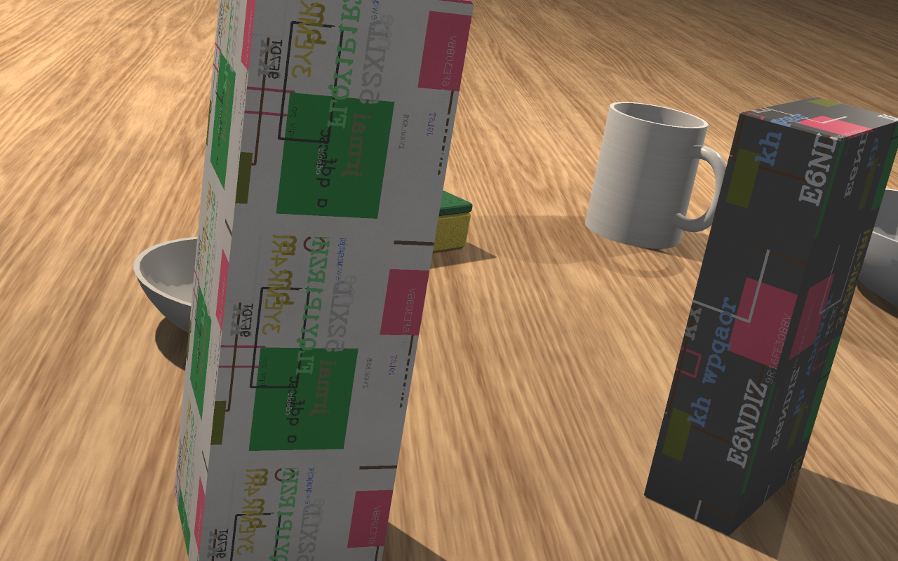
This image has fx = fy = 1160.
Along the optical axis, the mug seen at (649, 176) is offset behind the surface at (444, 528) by 38.6 cm.
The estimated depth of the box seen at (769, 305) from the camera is 46.6 cm.
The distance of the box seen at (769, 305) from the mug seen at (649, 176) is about 39.8 cm.
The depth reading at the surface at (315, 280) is 37.2 cm.
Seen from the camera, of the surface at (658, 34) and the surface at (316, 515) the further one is the surface at (658, 34).
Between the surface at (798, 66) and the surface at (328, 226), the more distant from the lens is the surface at (798, 66).
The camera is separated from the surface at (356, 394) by 39.3 cm.
